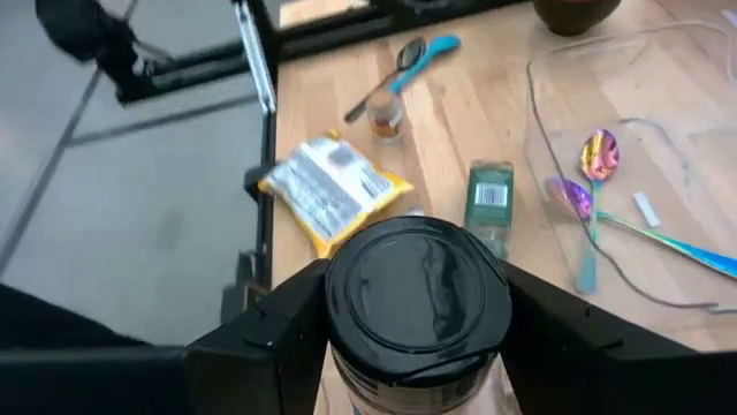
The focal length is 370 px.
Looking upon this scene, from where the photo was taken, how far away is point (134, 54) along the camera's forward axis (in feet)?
1.945

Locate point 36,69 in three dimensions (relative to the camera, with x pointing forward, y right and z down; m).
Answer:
(2.572, -2.337, -0.978)

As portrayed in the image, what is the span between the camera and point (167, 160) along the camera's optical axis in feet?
5.919

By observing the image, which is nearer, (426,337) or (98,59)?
(426,337)

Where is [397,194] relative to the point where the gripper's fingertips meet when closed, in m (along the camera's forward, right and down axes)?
(0.291, 0.019, -0.035)

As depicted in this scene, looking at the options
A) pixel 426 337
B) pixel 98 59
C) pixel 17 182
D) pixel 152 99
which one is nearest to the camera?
pixel 426 337

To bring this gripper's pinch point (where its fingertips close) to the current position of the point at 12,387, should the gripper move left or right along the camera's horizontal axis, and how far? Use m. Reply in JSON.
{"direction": "left", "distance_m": 0.045}

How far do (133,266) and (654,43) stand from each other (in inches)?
68.82

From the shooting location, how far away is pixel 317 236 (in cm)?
38.7

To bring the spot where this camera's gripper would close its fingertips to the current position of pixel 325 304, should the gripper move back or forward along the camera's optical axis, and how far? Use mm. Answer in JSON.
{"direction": "back", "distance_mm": 23}

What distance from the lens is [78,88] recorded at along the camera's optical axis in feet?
7.672

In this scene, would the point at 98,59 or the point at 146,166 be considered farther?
the point at 146,166

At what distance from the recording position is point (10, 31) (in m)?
2.924

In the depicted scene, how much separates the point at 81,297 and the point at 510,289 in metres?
1.865

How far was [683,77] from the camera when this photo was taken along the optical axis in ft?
1.416

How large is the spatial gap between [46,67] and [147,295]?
88.19 inches

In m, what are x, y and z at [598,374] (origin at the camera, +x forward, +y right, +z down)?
(0.058, 0.036, 0.026)

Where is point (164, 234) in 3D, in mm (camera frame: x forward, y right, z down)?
(1563, -873, 105)

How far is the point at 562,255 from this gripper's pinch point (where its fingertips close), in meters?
0.299

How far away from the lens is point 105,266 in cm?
153.6

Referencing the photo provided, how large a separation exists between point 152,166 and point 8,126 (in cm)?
128.8

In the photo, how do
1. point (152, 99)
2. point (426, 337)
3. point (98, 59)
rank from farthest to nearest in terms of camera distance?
point (152, 99), point (98, 59), point (426, 337)

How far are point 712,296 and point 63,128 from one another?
9.248ft

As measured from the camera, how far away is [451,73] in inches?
20.33

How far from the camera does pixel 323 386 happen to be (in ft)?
1.093

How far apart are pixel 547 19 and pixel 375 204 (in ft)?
1.136
